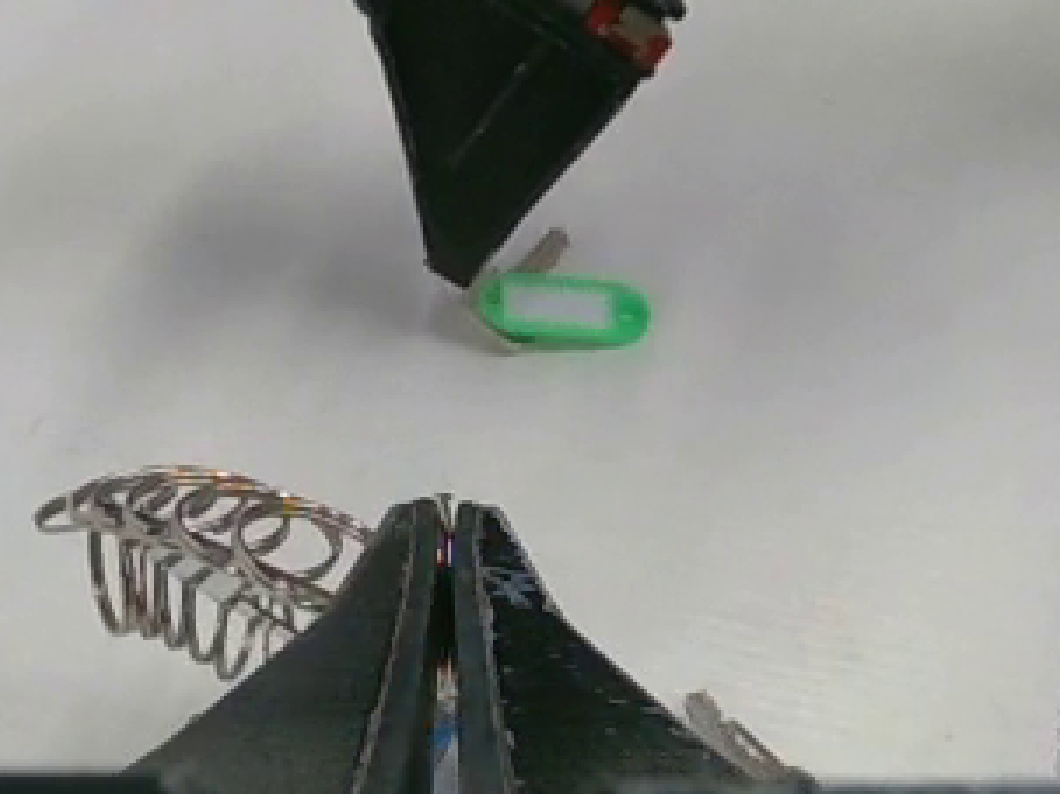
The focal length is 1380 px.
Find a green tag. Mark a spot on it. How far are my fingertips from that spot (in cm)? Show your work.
Where the fingertips would meet: at (443, 536), depth ~ 14.9 cm
Green tag: at (578, 313), depth ~ 38.1 cm
Ahead = object depth - fingertip depth = 38.1 - 14.9 = 23.2 cm
Right of the fingertips ~ 3.5 cm
Down from the fingertips ~ -3.5 cm
Straight-line distance = sqrt(ahead**2 + right**2 + down**2) = sqrt(23.2**2 + 3.5**2 + (-3.5)**2) = 23.7 cm
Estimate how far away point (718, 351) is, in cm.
37.8
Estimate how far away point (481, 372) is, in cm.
37.7
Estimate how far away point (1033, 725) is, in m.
0.296
